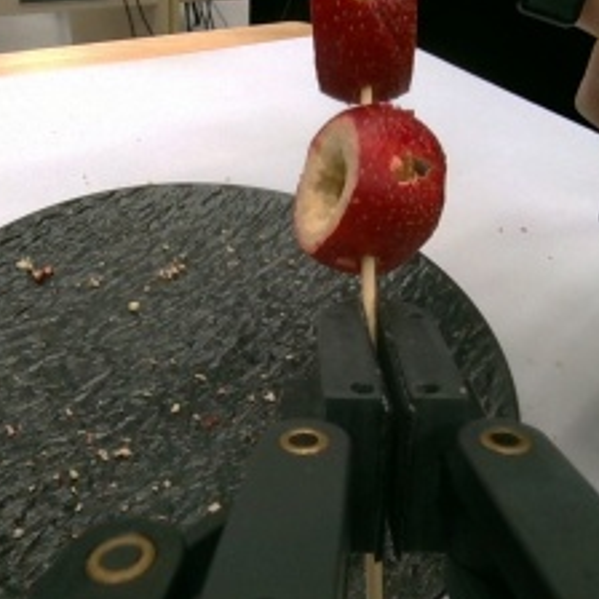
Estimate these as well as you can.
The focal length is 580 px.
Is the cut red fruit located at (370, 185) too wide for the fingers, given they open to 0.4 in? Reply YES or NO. YES.
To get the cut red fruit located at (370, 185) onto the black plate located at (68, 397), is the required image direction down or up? down
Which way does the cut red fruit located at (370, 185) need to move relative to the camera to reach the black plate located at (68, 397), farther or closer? farther
